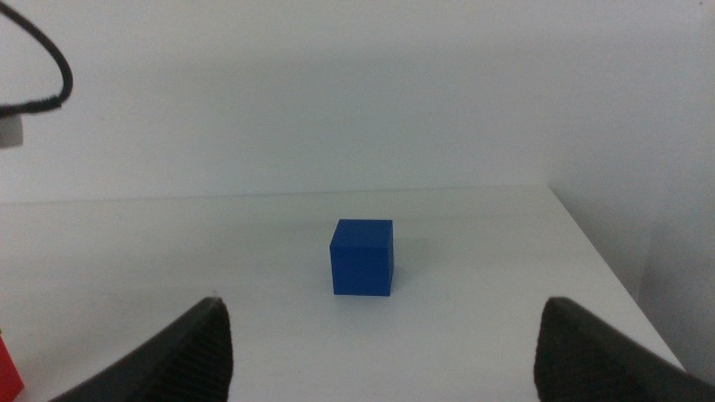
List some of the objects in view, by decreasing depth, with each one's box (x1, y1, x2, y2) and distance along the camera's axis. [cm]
1. blue cube: [330, 219, 393, 296]; 42.1 cm
2. red object: [0, 337, 25, 402]; 35.0 cm

